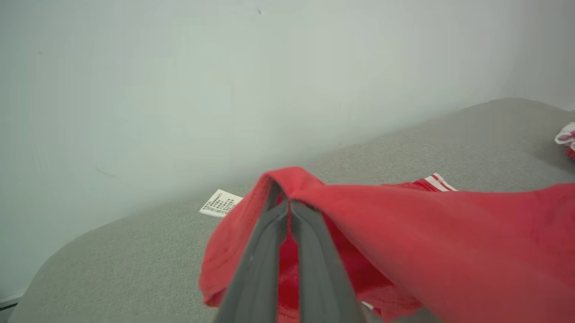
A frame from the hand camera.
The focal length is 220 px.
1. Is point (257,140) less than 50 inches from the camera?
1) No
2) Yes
2
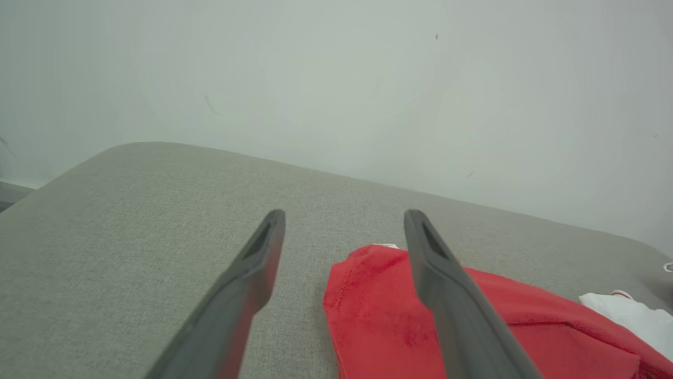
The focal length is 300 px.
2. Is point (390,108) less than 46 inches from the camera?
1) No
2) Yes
2
